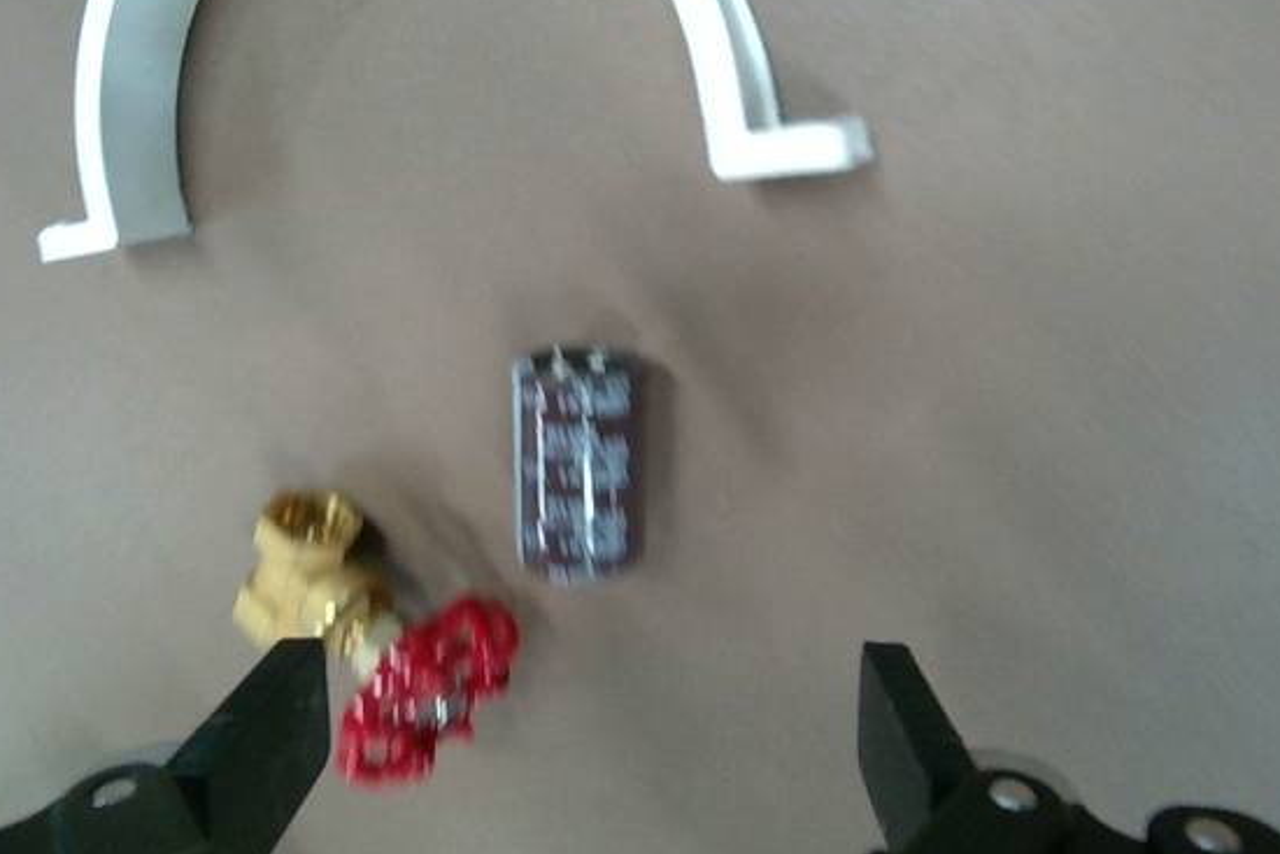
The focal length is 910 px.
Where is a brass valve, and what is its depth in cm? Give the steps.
Position in the image: (315, 580)
Opposite edges: (257, 558), (391, 598)
Apparent size = √((391 - 257)² + (598 - 558)²) = 140 px
Physical size ≈ 3.5 cm
Depth = focal length · physical size / apparent size = 910 · 3.5 / 140 = 22.8 cm
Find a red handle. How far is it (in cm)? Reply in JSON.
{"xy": [429, 689], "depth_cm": 20.2}
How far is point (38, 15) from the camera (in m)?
0.235
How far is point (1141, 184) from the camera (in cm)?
17.1
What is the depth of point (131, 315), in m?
0.251
